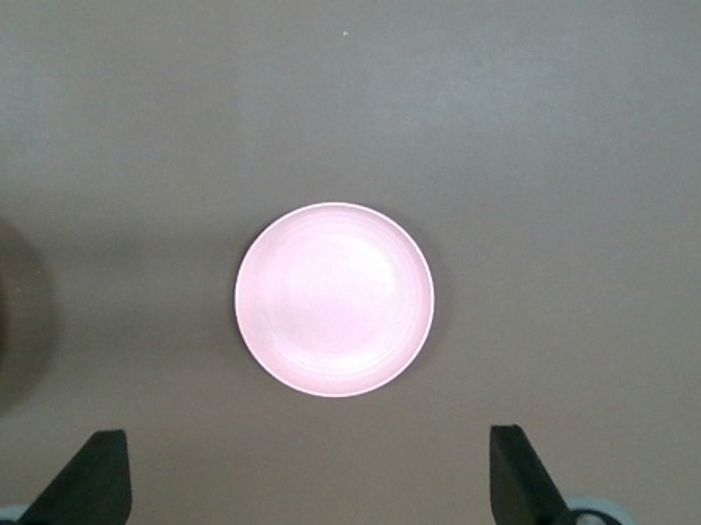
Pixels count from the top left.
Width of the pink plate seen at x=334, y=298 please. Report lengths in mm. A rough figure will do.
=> 199
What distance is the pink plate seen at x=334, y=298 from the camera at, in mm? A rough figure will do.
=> 624
